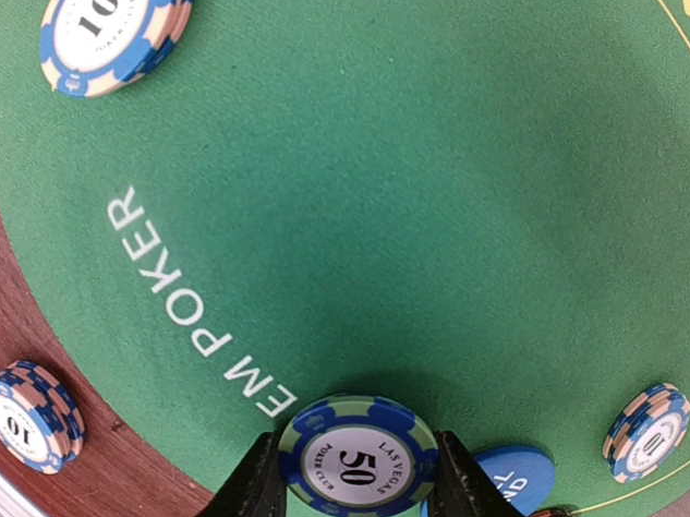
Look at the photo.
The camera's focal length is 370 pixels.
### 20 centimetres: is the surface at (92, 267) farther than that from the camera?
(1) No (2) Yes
(1)

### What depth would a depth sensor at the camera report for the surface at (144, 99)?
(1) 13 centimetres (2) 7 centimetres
(2)

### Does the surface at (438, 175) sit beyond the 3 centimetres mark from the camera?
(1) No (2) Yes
(2)

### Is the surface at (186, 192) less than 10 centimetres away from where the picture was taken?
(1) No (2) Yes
(2)

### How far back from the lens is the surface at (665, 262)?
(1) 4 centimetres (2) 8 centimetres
(2)

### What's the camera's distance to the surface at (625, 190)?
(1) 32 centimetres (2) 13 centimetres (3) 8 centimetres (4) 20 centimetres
(3)

